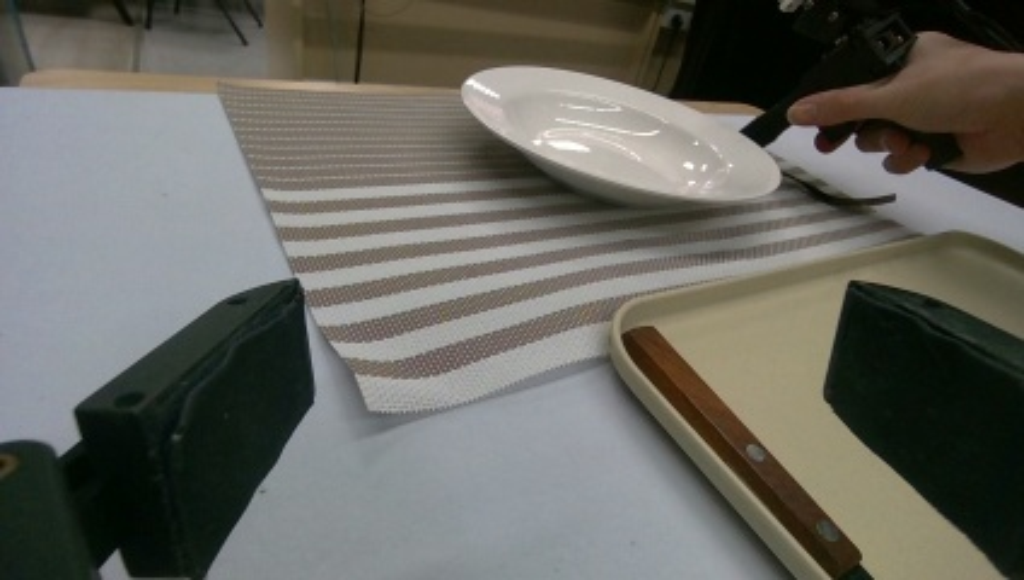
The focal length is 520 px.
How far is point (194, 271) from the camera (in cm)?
19.4
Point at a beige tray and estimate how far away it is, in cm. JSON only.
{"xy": [747, 327], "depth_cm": 23.9}
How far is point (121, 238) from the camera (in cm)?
20.0
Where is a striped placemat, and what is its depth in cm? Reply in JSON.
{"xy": [472, 269], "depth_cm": 23.2}
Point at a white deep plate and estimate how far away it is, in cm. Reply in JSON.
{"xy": [624, 143], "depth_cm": 39.7}
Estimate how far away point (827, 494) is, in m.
0.172
